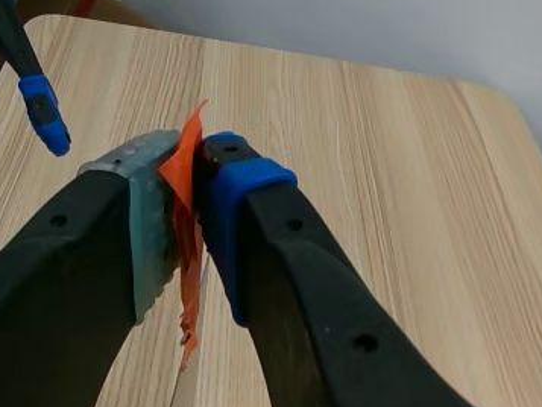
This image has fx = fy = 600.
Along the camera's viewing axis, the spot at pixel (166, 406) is 41.0 cm out.
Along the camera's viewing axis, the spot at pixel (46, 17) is 64.8 cm out.
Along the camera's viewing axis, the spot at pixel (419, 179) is 61.1 cm out.
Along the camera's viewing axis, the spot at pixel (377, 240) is 54.6 cm out.
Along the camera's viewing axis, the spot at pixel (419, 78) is 73.1 cm out.
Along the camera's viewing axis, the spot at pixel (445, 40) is 75.0 cm out.
